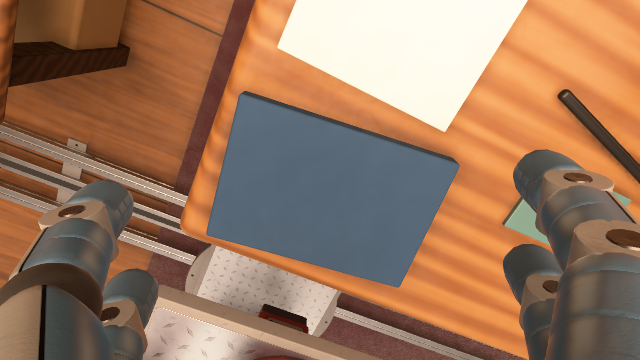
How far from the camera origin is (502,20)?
0.393 m

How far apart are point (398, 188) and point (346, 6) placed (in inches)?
8.38

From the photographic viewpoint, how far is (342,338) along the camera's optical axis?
148.9 cm

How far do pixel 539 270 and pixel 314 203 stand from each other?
1.117 ft

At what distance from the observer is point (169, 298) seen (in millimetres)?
469

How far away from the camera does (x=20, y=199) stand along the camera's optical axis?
1.237m

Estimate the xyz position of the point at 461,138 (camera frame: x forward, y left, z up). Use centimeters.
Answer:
(45.0, -17.4, 5.1)

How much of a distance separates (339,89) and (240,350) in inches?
14.44

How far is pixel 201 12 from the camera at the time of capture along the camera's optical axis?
1053mm

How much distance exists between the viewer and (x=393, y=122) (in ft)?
1.452

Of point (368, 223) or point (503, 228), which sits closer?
point (368, 223)

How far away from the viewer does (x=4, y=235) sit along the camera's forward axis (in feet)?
4.365

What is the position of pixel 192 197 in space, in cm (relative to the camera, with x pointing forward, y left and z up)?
(48.5, 16.9, -2.3)

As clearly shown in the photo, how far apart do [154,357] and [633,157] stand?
676 millimetres

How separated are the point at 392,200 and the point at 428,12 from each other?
8.42 inches

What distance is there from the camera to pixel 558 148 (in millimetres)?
455

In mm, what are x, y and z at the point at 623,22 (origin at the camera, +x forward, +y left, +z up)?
(401, -332, 172)

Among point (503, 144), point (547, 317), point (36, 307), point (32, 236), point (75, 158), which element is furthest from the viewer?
point (32, 236)

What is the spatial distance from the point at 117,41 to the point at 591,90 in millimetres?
1098

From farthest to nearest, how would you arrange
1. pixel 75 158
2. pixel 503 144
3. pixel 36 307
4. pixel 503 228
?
1. pixel 75 158
2. pixel 503 228
3. pixel 503 144
4. pixel 36 307

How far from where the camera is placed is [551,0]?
393 mm

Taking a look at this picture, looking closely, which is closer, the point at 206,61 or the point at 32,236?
the point at 206,61
